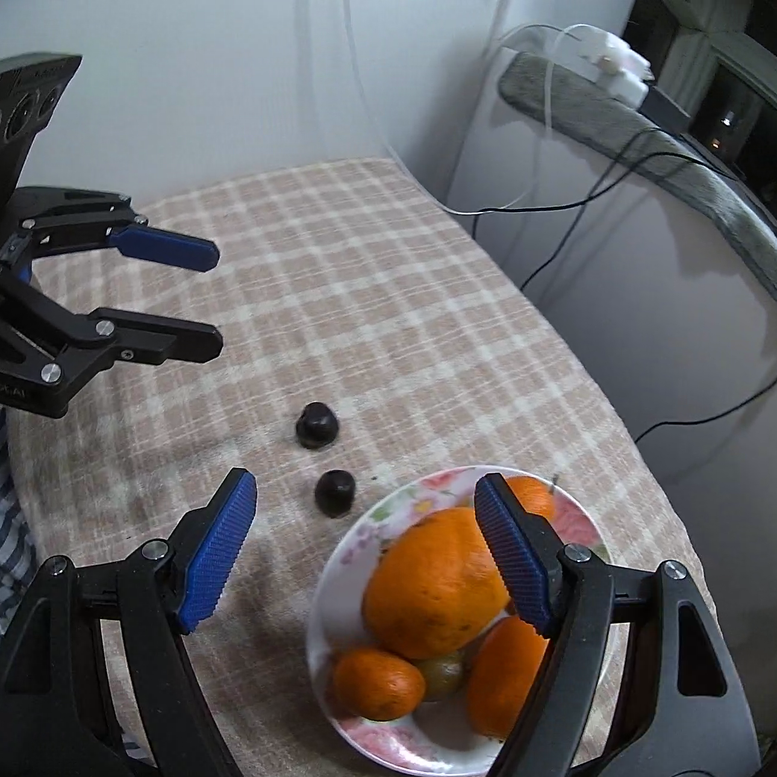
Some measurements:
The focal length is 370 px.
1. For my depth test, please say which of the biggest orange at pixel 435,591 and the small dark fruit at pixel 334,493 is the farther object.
The small dark fruit.
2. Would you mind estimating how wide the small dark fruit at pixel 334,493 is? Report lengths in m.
0.022 m.
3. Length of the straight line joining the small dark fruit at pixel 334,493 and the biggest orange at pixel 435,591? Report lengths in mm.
84 mm.
